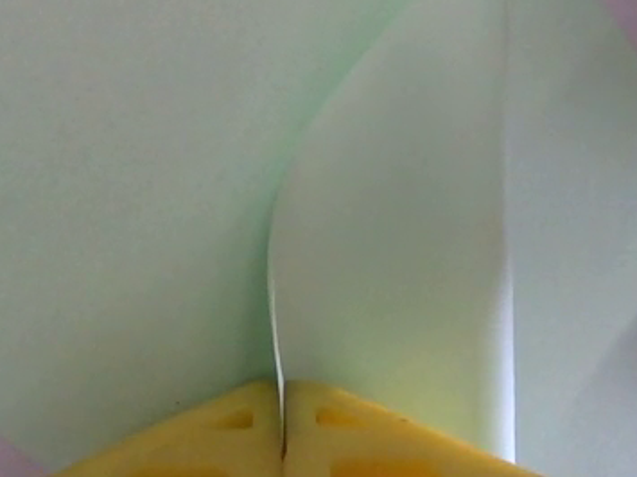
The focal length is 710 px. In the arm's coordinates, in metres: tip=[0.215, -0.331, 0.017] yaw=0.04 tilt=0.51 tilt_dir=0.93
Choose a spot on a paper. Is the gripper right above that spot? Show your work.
Paper: pixel (58, 51)
Going straight down, the gripper lands at: (278, 410)
Offset right in the image: about -0.027 m
Offset up in the image: about 0.048 m
Image right, in the arm's axes = (cos(yaw), sin(yaw)) = (cos(0.04), sin(0.04)) = (0.999, 0.040)
Image up, in the arm's axes = (-sin(yaw), cos(yaw)) = (-0.040, 0.999)
Move = offset right * image right + offset up * image up = -0.027 * (0.999, 0.040) + 0.048 * (-0.040, 0.999) = (-0.029, 0.047) m
New position = tip + move = (0.215, -0.331) + (-0.029, 0.047) = (0.186, -0.284) m
Length of the move = sqrt((-0.029)^2 + 0.047^2) = 0.055 m
Lined up (within 0.02 m)? 0.055 >= 0.02, so no
